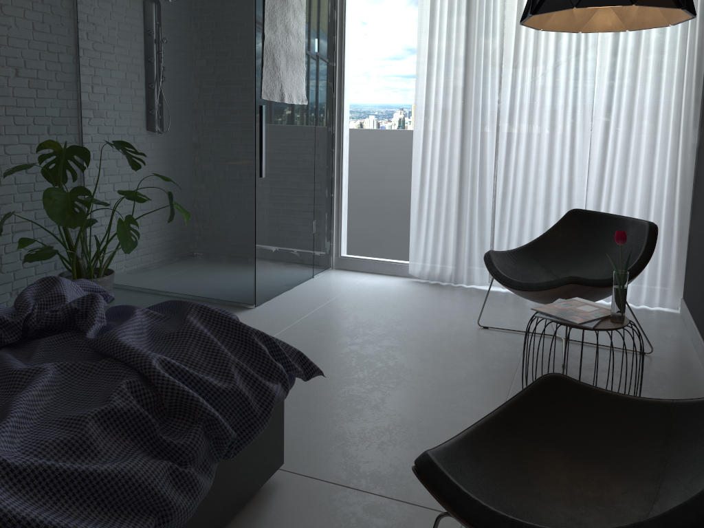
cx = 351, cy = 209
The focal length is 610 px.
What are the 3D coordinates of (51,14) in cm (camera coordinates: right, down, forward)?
(-195, -126, 393)

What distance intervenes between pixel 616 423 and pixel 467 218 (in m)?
2.84

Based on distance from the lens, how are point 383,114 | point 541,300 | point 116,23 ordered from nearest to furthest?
point 541,300, point 116,23, point 383,114

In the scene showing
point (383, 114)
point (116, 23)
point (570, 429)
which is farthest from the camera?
point (383, 114)

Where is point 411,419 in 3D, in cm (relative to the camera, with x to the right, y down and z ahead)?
(24, 84, 244)

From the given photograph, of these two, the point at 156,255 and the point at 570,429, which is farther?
the point at 156,255

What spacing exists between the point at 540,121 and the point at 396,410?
2.41m

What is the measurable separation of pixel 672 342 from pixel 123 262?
350 cm

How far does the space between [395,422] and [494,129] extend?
2462 mm

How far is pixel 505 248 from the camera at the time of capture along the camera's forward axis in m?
4.34

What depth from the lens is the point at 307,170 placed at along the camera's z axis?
439 cm

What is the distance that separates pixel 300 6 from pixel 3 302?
2.67 meters

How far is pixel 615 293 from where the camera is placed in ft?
7.56

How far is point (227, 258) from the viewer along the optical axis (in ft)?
12.7

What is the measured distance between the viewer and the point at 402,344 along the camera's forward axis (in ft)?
10.7

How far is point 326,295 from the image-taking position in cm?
415

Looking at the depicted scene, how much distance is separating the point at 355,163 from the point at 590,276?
2.07 meters

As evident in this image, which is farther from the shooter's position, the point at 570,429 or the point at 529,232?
the point at 529,232

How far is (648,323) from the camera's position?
3.71 m

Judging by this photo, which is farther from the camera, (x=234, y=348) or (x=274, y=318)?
(x=274, y=318)

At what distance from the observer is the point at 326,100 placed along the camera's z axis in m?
4.60

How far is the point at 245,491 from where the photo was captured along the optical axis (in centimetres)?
181

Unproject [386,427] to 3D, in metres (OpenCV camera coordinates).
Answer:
(0.14, 0.85, 2.36)
